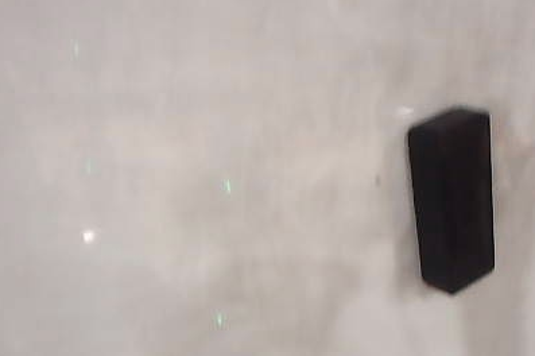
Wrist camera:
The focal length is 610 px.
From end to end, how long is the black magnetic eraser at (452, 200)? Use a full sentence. The longest measurement of the black magnetic eraser at (452, 200) is around 13.4 cm.
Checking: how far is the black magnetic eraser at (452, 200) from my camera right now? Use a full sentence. Relative to the camera, the black magnetic eraser at (452, 200) sits at a depth of 41.2 cm.
